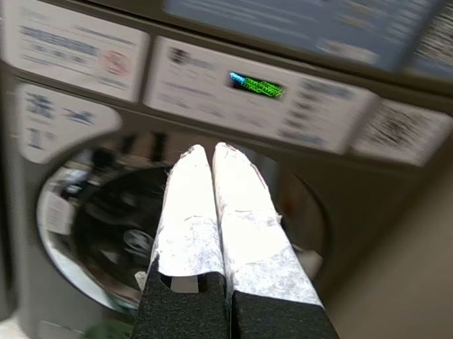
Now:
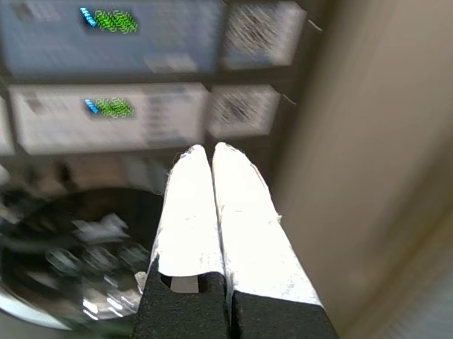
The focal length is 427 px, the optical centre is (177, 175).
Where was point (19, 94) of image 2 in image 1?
[166, 38]
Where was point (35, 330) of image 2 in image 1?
[85, 301]
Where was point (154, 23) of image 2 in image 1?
out of view
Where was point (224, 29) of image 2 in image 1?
[428, 21]
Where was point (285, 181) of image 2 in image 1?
[418, 224]
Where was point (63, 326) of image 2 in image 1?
[110, 305]
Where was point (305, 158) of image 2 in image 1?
[451, 208]
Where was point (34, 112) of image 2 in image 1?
[174, 61]
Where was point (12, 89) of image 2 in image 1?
[161, 30]
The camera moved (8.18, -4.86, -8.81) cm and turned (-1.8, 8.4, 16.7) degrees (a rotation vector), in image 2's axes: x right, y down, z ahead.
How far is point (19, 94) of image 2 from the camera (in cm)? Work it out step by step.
Same point in image 1: (166, 38)
Lens distortion: small
Corrected for the turn = (166, 38) rotated by (1.8, -8.4, -16.7) degrees = (61, 39)
Shift in y = 39 - 94 = -55 px
Pixels from centre = 39 - 175 = -136 px
Depth = (focal length × move down - pixels from centre × move ahead) / shift = (427 × (-4.86) - (-136) × (-8.81)) / (-55) = (-2075.22 - 1198.16) / (-55) = -3273.38 / (-55) = 59.5 cm
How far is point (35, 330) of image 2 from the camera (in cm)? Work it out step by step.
Same point in image 1: (85, 301)
Lens distortion: small
Corrected for the turn = (85, 301) rotated by (1.8, -8.4, -16.7) degrees = (59, 322)
Shift in x = 59 - 35 = 24 px
Pixels from centre = 59 - 177 = -118 px
Depth = (focal length × move right - pixels from centre × move ahead) / shift = (427 × 8.18 - (-118) × (-8.81)) / 24 = (3492.86 - 1039.58) / 24 = 2453.28 / 24 = 102.2 cm
